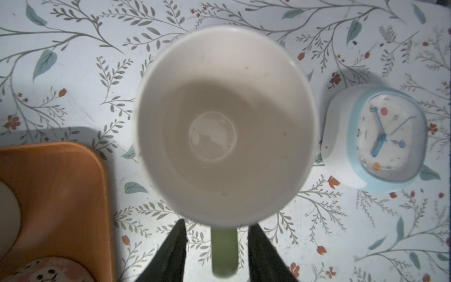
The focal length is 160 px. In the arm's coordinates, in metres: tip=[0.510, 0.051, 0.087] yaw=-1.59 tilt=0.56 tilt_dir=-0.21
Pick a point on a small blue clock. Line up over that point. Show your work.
Small blue clock: at (380, 136)
Where the gripper would land: (215, 227)
Offset right in the picture ≈ 0.173 m
Offset up in the picture ≈ 0.055 m
Picture right, in the arm's axes = (cos(yaw), sin(yaw)) = (cos(-1.59), sin(-1.59)) = (-0.019, -1.000)
Picture up, in the arm's axes = (-sin(yaw), cos(yaw)) = (1.000, -0.019)
Move = offset right × picture right + offset up × picture up = 0.173 × (-0.019, -1.000) + 0.055 × (1.000, -0.019) = (0.052, -0.174) m
Goal = tip + move = (0.510, 0.051) + (0.052, -0.174) = (0.562, -0.123) m
Distance to move = √(0.052² + (-0.174)²) = 0.182 m
Lined up to begin with (within 0.02 m)? 0.182 ≥ 0.02, so no
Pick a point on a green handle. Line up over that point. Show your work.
Green handle: at (224, 251)
Where the gripper would land: (215, 227)
Offset right in the picture ≈ 0.002 m
Offset up in the picture ≈ -0.003 m
Picture right, in the arm's axes = (cos(yaw), sin(yaw)) = (cos(-1.59), sin(-1.59)) = (-0.019, -1.000)
Picture up, in the arm's axes = (-sin(yaw), cos(yaw)) = (1.000, -0.019)
Move = offset right × picture right + offset up × picture up = 0.002 × (-0.019, -1.000) + (-0.003) × (1.000, -0.019) = (-0.003, -0.002) m
Goal = tip + move = (0.510, 0.051) + (-0.003, -0.002) = (0.507, 0.049) m
Distance to move = √((-0.003)² + (-0.002)²) = 0.004 m
Lined up to begin with (within 0.02 m)? 0.004 < 0.02, so yes
